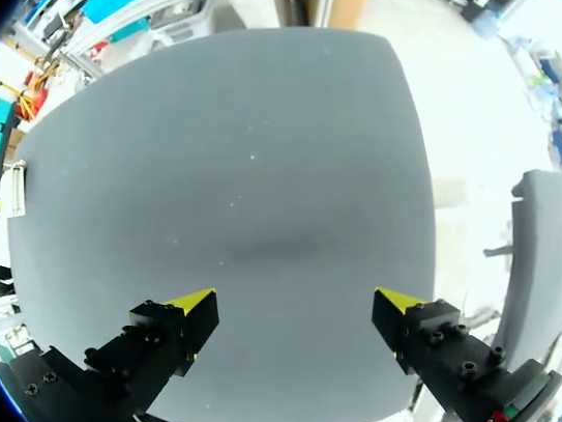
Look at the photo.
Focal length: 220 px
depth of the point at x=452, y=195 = 87.8 centimetres.
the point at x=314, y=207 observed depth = 24.8 centimetres.
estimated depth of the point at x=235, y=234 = 24.9 centimetres.
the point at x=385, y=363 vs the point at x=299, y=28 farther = The point at x=299, y=28.
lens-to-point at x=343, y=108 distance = 25.5 centimetres.
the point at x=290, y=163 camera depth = 25.2 centimetres.
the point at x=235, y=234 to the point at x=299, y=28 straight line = 33.4 centimetres.
